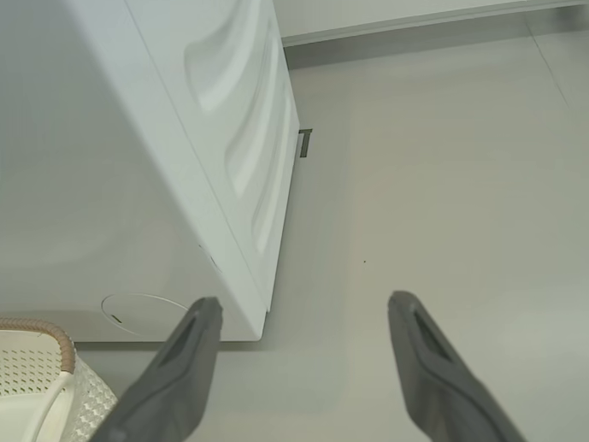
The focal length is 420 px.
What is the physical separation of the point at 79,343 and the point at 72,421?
9.03 inches

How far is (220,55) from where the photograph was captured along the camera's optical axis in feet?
1.332

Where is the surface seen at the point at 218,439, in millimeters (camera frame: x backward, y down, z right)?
(-441, 235, -82)

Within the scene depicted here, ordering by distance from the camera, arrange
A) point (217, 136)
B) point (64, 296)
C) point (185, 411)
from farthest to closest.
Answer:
1. point (64, 296)
2. point (217, 136)
3. point (185, 411)

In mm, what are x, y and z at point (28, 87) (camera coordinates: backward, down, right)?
(-250, -76, -153)

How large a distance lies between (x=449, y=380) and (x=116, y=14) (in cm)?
26.5

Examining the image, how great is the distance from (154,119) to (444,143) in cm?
53.4

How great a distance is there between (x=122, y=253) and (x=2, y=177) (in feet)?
0.342

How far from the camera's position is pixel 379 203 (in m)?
0.633

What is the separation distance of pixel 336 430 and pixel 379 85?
2.170ft

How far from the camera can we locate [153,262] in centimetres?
37.8

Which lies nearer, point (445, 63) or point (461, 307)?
point (461, 307)

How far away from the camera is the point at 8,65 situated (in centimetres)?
24.0

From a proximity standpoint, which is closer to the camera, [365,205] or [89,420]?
[89,420]

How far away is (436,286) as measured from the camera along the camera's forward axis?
51.5cm

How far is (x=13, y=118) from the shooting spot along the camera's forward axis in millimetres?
269

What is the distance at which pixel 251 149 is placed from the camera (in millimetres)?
479

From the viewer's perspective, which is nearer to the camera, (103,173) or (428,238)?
(103,173)

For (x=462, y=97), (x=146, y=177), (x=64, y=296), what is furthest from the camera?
(x=462, y=97)

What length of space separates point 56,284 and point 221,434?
0.232 meters

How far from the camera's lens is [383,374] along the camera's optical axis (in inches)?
17.76

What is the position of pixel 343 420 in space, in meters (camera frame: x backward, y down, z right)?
(-0.427, 0.207, 0.051)

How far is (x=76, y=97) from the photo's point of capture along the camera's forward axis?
0.253 metres
